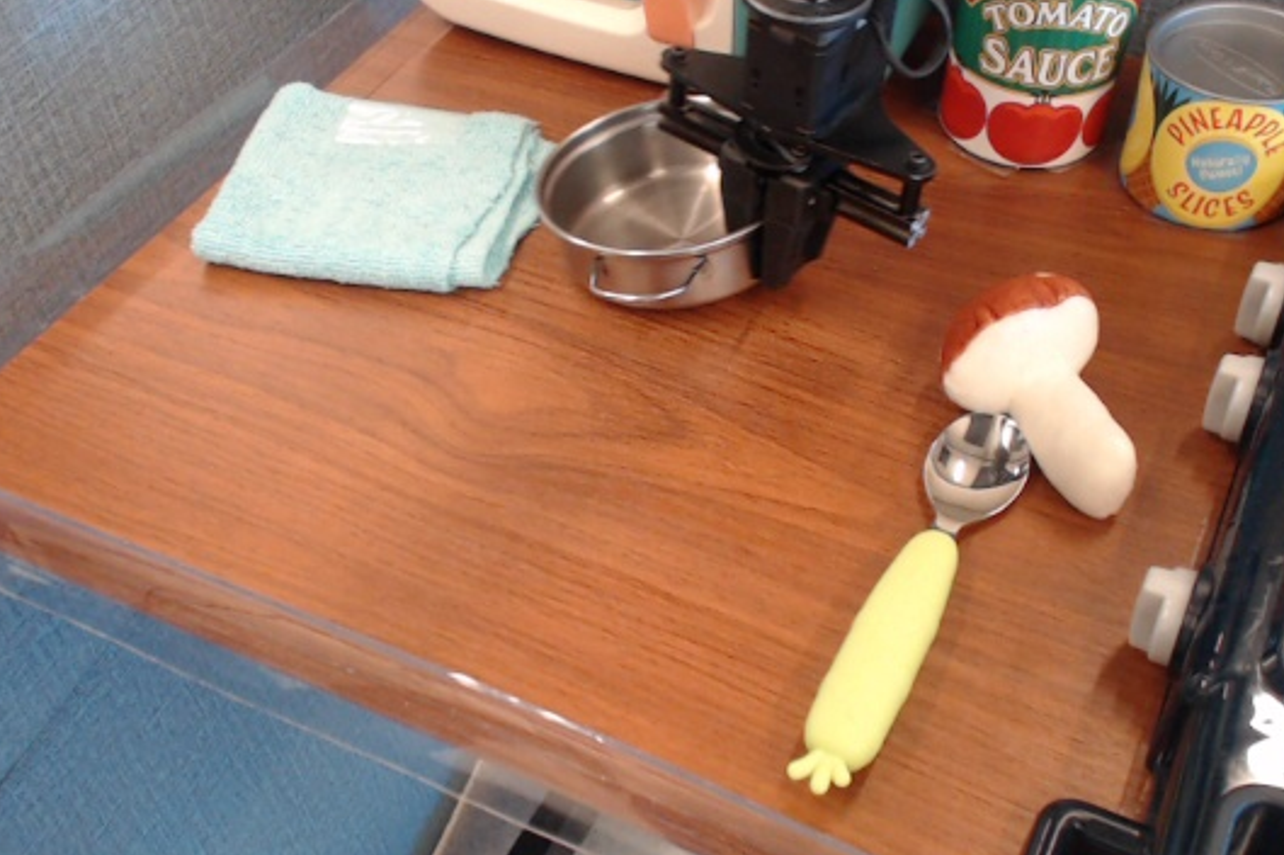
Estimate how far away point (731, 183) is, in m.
0.490
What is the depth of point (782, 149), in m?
0.485
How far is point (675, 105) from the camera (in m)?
0.498
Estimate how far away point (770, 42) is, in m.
0.446
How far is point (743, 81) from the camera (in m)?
0.463
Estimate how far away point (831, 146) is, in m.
0.459
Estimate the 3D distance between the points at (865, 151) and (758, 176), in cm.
4.3
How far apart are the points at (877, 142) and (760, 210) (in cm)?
5.8
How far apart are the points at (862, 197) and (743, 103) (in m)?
0.048
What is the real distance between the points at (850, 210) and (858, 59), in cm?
4.8
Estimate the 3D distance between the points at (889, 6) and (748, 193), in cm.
7.5
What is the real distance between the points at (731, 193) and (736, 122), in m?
0.023
